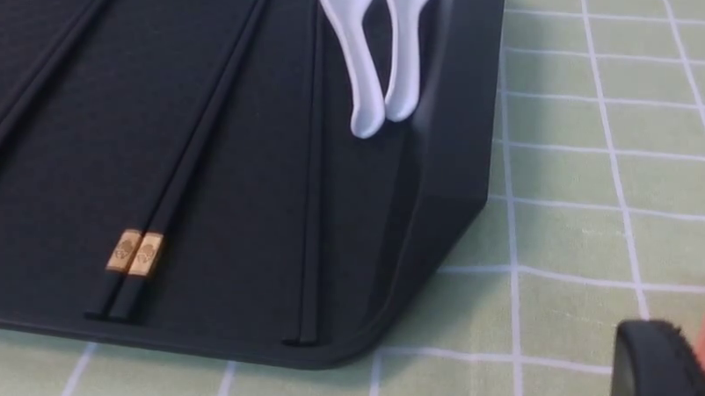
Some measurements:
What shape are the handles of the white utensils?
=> They are long and slightly curved, with rounded ends.
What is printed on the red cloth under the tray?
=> The cloth is green, with white grid lines.
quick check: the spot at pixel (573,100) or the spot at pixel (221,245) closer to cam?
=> the spot at pixel (221,245)
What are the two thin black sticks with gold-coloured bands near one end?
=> They are a pair of chopsticks.
